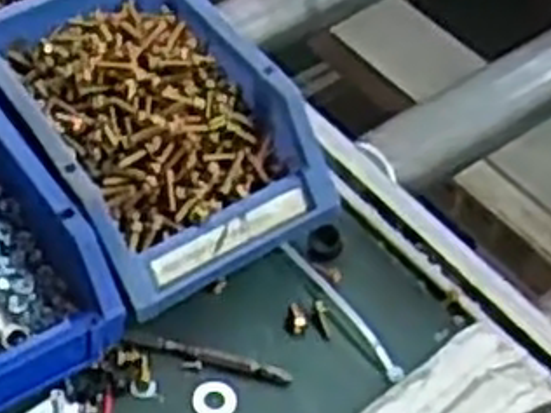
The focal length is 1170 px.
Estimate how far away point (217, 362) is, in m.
0.56
